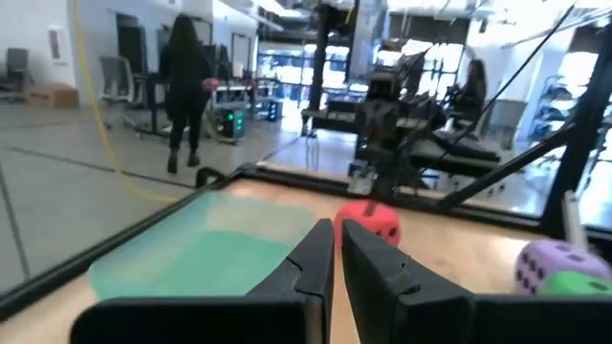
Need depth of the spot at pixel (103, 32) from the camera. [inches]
It's 178.4 in away.
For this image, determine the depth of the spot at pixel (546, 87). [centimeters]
Roughly 406.0 cm.
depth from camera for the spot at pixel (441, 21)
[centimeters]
About 421.4 cm from the camera.
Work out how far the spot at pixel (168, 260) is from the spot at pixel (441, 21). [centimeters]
They're about 483.4 cm apart.
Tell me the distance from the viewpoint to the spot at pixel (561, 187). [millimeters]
Estimated at 648 mm.
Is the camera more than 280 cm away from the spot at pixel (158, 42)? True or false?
True
